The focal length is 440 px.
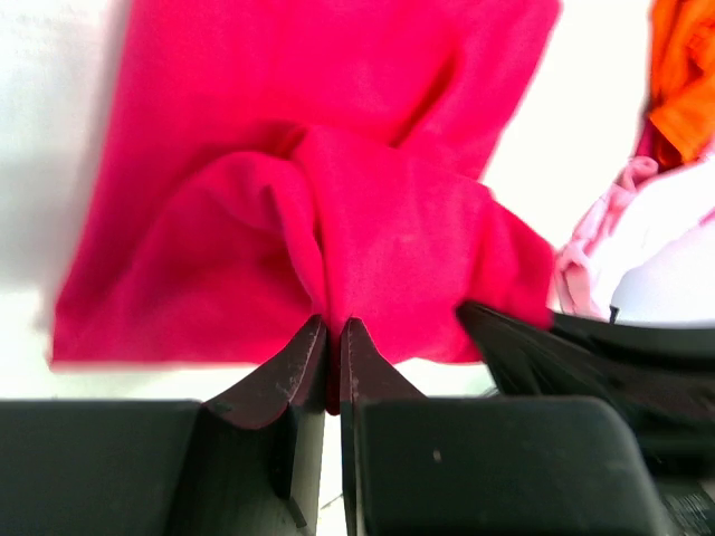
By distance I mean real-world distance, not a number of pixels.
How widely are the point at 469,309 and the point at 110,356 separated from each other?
0.166 meters

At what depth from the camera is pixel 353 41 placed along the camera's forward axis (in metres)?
0.191

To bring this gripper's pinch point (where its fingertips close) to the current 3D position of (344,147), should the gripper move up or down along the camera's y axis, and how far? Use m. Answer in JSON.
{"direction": "up", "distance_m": 0.070}

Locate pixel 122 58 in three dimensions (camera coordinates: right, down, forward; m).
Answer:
(-0.074, -0.070, 0.139)

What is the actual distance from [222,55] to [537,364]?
7.66 inches

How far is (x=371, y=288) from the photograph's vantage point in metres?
0.167

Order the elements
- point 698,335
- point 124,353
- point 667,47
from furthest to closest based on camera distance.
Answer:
1. point 667,47
2. point 698,335
3. point 124,353

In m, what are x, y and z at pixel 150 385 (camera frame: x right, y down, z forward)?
(-0.094, 0.051, 0.202)

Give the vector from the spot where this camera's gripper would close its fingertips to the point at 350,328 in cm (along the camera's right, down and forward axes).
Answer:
(0.5, -0.1, -2.0)

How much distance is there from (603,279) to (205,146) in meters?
0.546

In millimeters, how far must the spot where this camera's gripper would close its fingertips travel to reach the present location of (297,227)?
36

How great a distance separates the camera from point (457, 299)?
0.735 feet

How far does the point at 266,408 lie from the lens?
74 mm

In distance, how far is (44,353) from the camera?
6.36 inches

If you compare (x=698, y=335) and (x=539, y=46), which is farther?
(x=539, y=46)

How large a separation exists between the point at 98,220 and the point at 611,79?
1.444 feet

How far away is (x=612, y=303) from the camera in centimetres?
75.6

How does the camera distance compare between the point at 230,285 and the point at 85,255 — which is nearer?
the point at 85,255

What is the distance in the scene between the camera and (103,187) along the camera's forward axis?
14.9 centimetres

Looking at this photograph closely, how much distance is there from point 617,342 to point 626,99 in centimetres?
35.0

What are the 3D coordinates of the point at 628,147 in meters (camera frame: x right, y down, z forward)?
(0.317, -0.147, 0.496)

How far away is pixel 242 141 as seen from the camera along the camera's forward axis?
177 millimetres

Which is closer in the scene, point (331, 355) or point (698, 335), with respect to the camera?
point (331, 355)

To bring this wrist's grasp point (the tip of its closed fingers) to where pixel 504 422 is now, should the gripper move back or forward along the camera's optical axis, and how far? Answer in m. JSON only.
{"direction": "back", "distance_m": 0.116}

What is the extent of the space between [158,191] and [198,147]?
0.074 ft

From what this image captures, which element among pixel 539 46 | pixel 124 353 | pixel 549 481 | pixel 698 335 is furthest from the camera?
pixel 539 46

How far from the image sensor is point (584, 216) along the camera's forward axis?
0.483 meters
